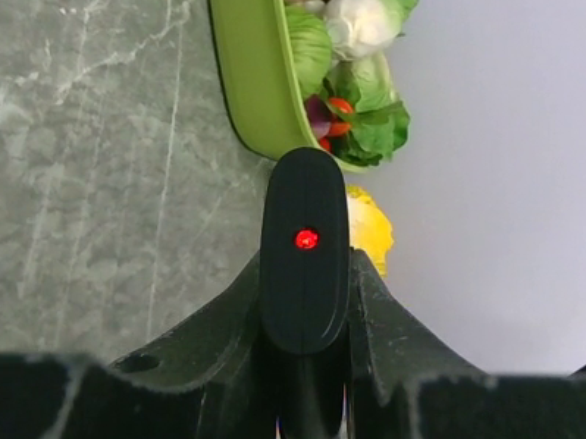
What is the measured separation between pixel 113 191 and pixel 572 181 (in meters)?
0.64

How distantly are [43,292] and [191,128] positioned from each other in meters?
0.22

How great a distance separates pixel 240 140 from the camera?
1.882ft

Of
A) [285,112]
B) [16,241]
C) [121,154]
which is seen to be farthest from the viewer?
[285,112]

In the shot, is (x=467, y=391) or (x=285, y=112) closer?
(x=467, y=391)

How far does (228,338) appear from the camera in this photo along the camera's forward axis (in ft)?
0.29

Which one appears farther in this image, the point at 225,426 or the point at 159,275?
the point at 159,275

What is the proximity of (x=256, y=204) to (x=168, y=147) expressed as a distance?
0.532 ft

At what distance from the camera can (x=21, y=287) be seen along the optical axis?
0.28 metres

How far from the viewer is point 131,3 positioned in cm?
41.8

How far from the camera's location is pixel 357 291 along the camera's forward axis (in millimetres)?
109

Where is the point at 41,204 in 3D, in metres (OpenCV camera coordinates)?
(-0.128, -0.008, 0.305)

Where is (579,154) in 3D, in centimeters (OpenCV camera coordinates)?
(39.8, -8.9, 76.4)

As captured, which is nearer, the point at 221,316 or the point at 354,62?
the point at 221,316

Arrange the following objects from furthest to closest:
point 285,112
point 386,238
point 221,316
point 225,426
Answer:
point 386,238 → point 285,112 → point 221,316 → point 225,426

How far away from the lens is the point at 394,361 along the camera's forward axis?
7.8 centimetres

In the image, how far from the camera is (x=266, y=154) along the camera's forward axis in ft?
1.94

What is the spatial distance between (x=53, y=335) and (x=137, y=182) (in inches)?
4.88

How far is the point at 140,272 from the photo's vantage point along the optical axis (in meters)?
0.38

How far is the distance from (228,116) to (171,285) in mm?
206

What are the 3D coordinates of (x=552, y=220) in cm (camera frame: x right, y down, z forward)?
(36.1, 0.3, 77.0)

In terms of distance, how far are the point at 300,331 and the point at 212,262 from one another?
1.291 feet

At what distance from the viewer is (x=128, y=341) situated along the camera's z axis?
1.171 ft
